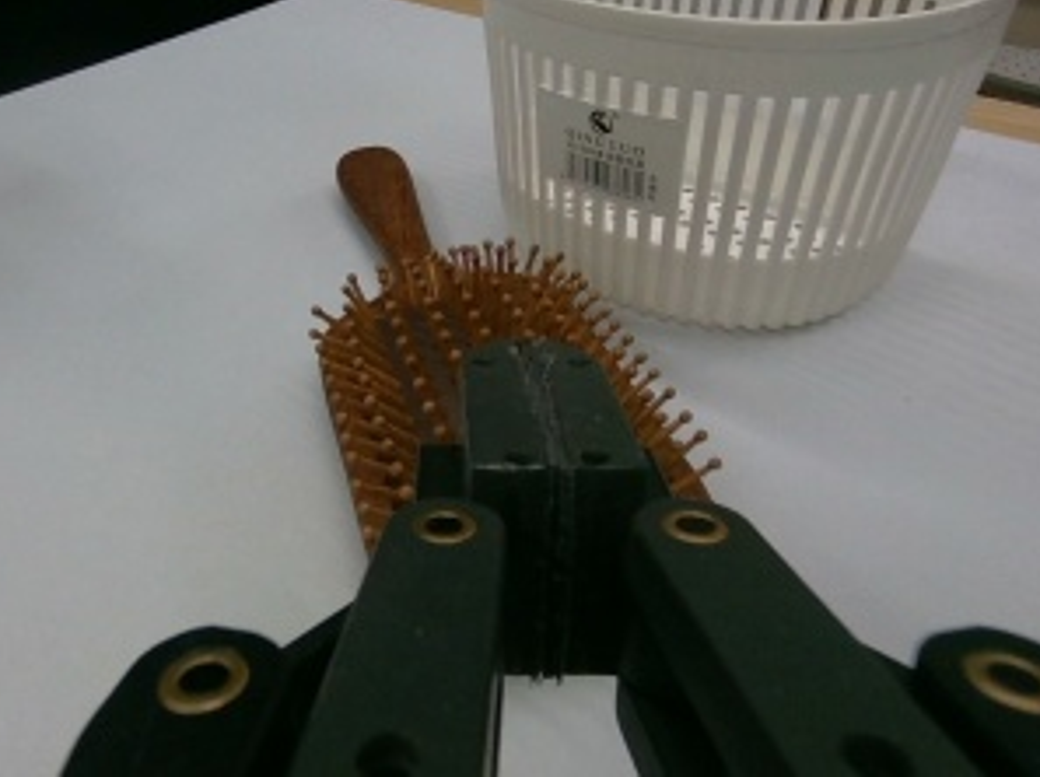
Suppose two copies of the white basket located at <737, 75> slid sideways at the same speed in opposite directions. Which way, left or right, is the one that exits the photo last going?
A. left
B. right

A.

As a diptych made by cutting this image in two, which panel shows the part of the white basket located at <737, 75>, left or right?
A. right
B. left

A.

